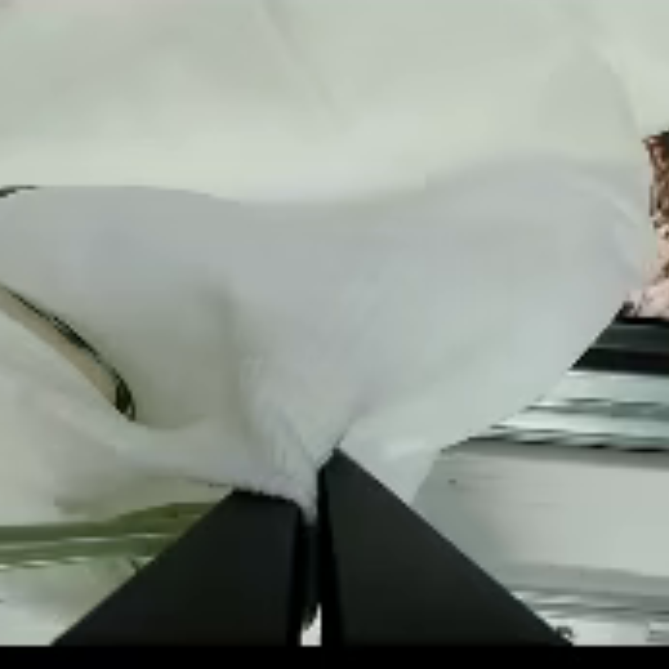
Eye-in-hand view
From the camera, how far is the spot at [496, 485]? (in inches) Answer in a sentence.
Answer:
The distance from the camera to the spot at [496, 485] is 18 in.
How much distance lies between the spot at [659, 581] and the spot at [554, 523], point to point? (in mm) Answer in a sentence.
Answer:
The segment joining the spot at [659, 581] and the spot at [554, 523] has a length of 66 mm.
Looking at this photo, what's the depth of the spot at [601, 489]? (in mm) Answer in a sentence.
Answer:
The estimated depth of the spot at [601, 489] from the camera is 448 mm.
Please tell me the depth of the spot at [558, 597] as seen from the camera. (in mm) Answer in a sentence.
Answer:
The spot at [558, 597] appears at a camera distance of 467 mm.
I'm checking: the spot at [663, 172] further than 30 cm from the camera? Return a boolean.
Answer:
true
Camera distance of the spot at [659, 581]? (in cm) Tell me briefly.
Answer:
The depth of the spot at [659, 581] is 46 cm.
